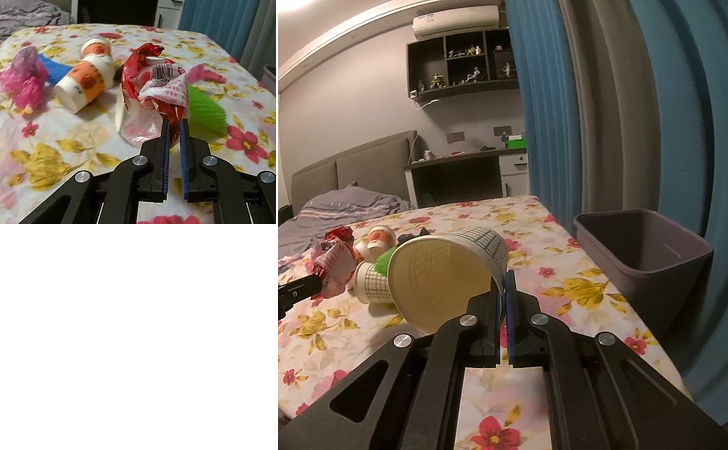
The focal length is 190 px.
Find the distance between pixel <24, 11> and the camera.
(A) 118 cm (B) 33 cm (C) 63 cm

(A) 118 cm

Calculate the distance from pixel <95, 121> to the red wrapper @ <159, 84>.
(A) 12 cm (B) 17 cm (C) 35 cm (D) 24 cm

(B) 17 cm

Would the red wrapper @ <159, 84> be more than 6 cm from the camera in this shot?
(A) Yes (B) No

(A) Yes

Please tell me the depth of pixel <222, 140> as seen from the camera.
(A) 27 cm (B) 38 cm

(A) 27 cm

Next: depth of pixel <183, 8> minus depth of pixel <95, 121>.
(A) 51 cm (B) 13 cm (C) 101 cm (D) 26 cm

(C) 101 cm

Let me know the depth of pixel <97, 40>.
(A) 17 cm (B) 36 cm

(B) 36 cm

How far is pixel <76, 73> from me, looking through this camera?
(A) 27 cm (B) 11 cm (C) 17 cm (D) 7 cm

(A) 27 cm

